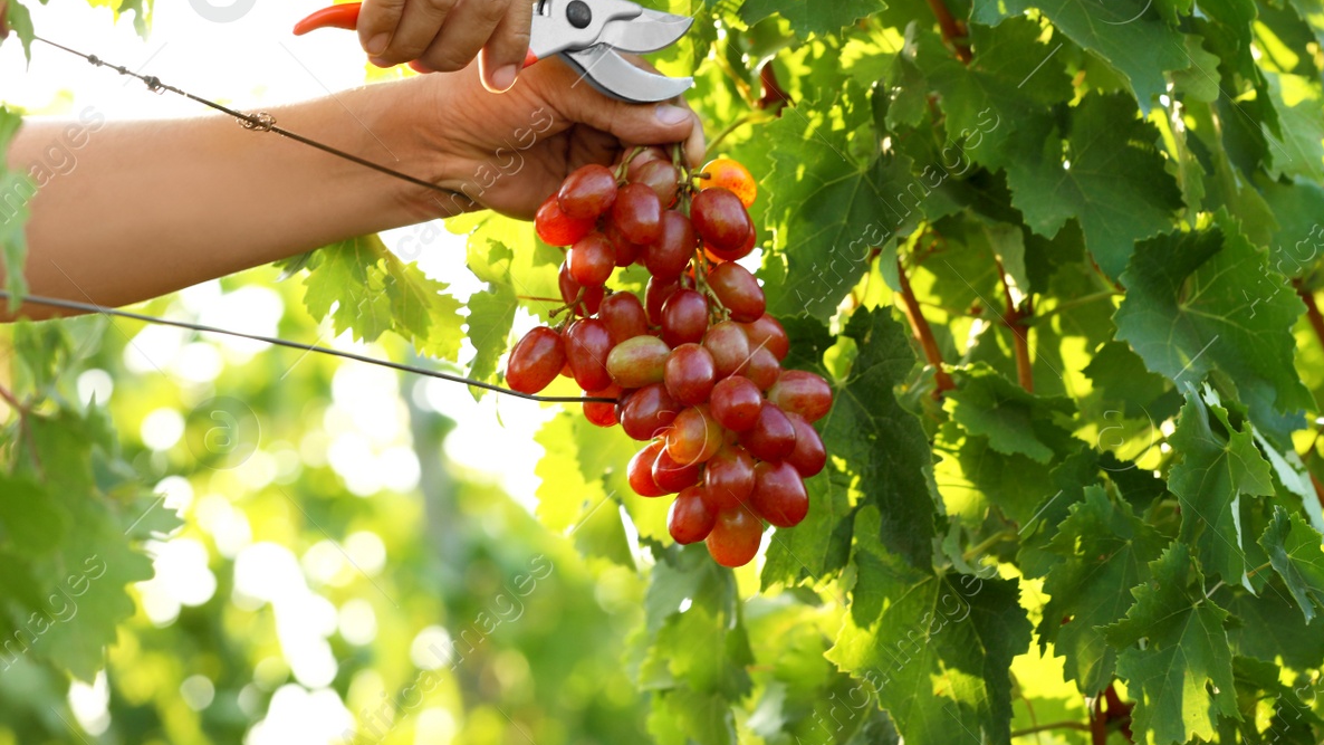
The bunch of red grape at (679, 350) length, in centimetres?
Somewhere around 19.4 cm.
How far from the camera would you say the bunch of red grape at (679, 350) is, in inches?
Looks like 39.1 in.
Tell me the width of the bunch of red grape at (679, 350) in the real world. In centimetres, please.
About 12.4 cm across.
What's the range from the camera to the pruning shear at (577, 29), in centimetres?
Depth: 102.2 cm.
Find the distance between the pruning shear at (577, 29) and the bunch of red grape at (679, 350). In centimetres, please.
Approximately 16.2 cm.
